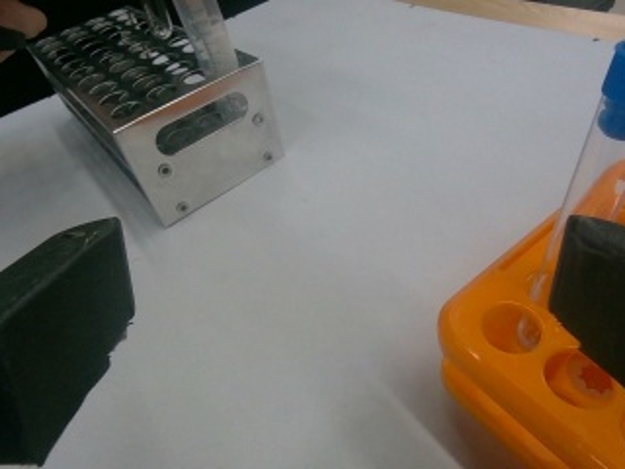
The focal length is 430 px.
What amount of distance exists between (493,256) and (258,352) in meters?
0.13

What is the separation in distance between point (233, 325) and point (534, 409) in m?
0.14

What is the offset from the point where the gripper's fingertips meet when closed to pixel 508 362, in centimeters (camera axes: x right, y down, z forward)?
(5.2, 3.3, 1.7)

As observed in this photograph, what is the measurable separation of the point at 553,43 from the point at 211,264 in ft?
1.10

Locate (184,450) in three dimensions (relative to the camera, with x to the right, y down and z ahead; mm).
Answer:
(-54, 91, 178)

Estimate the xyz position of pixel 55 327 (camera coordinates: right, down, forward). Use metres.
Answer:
(-0.039, 0.014, 0.064)

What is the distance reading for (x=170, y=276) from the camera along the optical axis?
25.0 centimetres

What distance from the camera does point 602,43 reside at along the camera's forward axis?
344 millimetres

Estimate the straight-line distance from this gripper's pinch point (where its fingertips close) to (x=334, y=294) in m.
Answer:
0.11

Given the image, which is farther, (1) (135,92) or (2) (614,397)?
(1) (135,92)

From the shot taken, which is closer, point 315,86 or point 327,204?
point 327,204

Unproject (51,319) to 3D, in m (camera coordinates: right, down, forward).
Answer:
(-0.039, 0.013, 0.064)

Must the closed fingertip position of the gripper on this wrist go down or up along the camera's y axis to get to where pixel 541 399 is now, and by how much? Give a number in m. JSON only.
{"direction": "down", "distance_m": 0.040}

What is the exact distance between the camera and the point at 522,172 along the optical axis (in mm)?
257

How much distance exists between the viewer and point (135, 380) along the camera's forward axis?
0.21 m

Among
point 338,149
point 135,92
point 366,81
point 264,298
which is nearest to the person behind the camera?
point 264,298

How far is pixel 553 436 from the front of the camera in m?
0.12

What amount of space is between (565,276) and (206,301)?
0.19 m

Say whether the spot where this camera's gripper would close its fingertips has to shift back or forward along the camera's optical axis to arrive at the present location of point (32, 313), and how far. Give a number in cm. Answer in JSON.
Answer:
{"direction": "back", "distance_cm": 5.3}

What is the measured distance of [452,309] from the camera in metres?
0.15

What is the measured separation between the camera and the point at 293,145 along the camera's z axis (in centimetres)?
32.2

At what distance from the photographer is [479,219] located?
23.7 cm

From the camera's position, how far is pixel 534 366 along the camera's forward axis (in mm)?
127

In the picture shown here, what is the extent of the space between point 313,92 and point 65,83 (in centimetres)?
19.2

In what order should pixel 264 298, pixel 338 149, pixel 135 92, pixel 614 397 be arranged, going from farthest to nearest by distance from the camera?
pixel 338 149, pixel 135 92, pixel 264 298, pixel 614 397

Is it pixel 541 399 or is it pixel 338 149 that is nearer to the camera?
pixel 541 399

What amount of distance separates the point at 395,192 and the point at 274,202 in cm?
7.8
